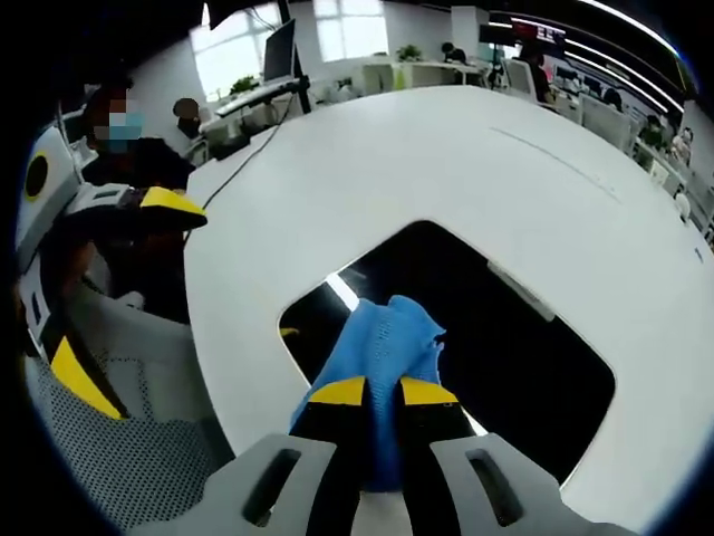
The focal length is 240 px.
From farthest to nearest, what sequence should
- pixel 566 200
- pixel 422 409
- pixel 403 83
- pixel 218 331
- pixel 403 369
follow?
pixel 403 83 → pixel 566 200 → pixel 218 331 → pixel 403 369 → pixel 422 409

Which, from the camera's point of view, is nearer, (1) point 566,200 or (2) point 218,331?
(2) point 218,331

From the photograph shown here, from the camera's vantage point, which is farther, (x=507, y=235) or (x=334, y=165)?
(x=334, y=165)

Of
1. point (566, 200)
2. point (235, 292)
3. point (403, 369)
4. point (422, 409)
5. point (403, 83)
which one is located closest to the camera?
point (422, 409)

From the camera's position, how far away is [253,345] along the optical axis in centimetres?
15.6

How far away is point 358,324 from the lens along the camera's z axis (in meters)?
0.134

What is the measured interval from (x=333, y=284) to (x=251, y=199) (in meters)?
0.203

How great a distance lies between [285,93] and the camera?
552mm

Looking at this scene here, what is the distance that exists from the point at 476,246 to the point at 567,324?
0.102 metres

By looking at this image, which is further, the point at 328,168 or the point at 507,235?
the point at 328,168

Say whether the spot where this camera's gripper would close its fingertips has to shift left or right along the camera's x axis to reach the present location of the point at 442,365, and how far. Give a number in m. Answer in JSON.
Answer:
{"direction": "right", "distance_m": 0.032}

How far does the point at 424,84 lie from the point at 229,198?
3.906 meters

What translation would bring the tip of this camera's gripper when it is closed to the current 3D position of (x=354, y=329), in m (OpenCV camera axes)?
(-0.021, -0.022, 0.006)

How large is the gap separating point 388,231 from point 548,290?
14.9 centimetres

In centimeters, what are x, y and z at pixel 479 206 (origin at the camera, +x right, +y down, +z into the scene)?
(11.2, -6.9, 21.9)

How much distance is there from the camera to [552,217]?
0.661 feet

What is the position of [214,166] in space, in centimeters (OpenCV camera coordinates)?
(-36.0, -24.6, 41.8)

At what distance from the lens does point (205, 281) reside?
20.1 cm

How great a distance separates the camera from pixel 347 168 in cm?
29.1

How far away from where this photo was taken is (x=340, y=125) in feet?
1.386

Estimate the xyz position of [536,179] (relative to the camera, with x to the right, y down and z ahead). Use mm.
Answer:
(230, -131, 249)

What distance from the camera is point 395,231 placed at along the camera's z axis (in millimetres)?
206

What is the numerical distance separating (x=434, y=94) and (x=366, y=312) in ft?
2.660

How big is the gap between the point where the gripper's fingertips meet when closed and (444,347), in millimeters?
37

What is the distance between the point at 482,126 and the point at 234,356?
21.42 inches

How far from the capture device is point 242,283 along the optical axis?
193mm

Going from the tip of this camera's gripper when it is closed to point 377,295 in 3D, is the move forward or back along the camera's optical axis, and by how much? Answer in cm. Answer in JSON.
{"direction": "forward", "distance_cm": 3.8}
